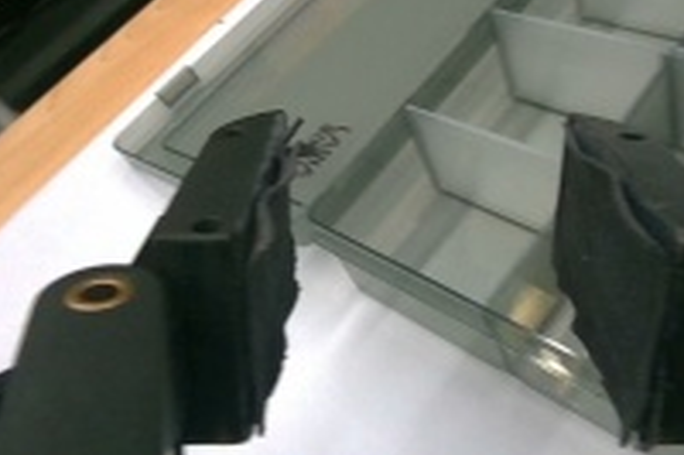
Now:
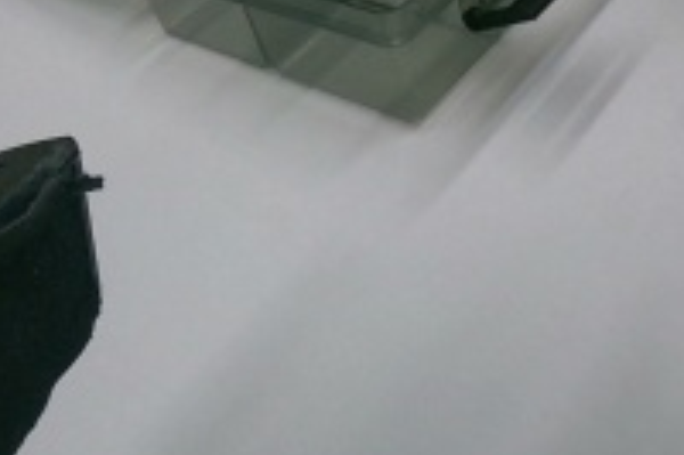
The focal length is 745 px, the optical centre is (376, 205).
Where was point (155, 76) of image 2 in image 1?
[359, 359]
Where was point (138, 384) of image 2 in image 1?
out of view
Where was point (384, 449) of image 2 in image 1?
out of view
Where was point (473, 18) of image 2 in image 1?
out of view
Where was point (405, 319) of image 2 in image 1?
out of view
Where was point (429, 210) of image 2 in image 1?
out of view
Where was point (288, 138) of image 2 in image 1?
out of view
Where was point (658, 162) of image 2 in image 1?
out of view
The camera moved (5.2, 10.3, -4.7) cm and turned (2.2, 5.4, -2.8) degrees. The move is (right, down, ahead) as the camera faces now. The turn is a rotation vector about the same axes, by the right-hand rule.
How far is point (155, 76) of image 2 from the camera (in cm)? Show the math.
Match in image 1: (359, 359)
Lens distortion: small
Corrected for the turn = (359, 359) rotated by (-2.2, -5.4, 2.8) degrees = (280, 388)
Parallax in y = 388 - 76 = 312 px
Pixels from centre = 388 - 205 = 183 px
Depth = (focal length * move down - pixels from centre * move ahead) / parallax = (745 * 10.3 - 183 * (-4.7)) / 312 = (7673.5 - (-860.1)) / 312 = 8533.6 / 312 = 27.4 cm
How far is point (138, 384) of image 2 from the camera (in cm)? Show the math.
Match in image 1: out of view, so can't triangulate
Depth by eye ~ 18.7 cm
